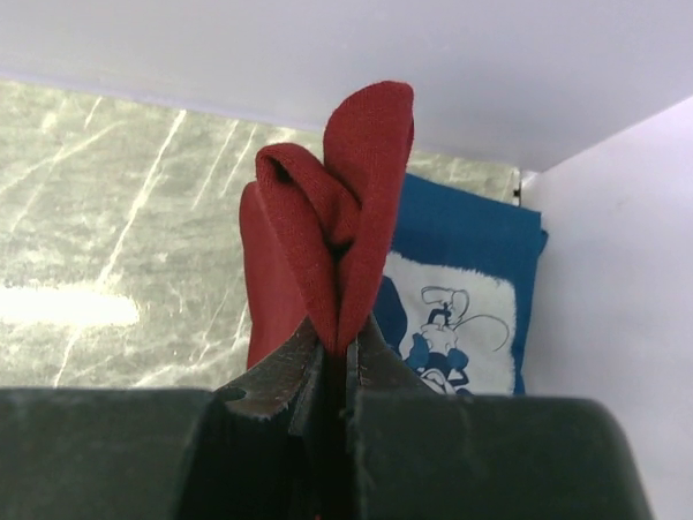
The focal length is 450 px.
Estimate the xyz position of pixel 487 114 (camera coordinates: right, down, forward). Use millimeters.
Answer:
(117, -121, 370)

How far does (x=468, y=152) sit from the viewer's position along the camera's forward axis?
445mm

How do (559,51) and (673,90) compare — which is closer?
(559,51)

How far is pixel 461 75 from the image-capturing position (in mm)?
321

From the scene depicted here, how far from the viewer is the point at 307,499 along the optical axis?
71 millimetres

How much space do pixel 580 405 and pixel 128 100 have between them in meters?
0.441

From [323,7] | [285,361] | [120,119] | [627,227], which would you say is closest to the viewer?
[285,361]

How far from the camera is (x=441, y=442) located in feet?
0.103

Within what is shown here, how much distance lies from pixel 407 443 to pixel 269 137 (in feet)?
1.345

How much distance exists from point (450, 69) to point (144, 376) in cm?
33.2

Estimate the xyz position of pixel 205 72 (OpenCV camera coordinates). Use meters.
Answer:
(-0.108, -0.145, 0.349)

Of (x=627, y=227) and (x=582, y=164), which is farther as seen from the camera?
(x=582, y=164)

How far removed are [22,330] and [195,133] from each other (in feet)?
0.684

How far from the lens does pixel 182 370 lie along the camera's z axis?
37.4cm

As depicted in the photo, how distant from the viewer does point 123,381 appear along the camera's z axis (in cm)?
36.3

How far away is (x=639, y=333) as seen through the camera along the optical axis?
33.2 cm

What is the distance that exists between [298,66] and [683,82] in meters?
0.267

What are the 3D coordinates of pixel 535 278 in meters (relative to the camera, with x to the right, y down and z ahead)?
(0.186, 0.018, 0.440)

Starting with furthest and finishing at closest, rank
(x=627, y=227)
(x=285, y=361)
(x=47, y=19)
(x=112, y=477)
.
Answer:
(x=627, y=227) → (x=47, y=19) → (x=285, y=361) → (x=112, y=477)

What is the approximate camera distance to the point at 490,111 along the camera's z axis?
36.6cm

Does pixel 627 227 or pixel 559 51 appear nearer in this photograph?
pixel 559 51

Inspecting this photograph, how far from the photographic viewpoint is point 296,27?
286mm
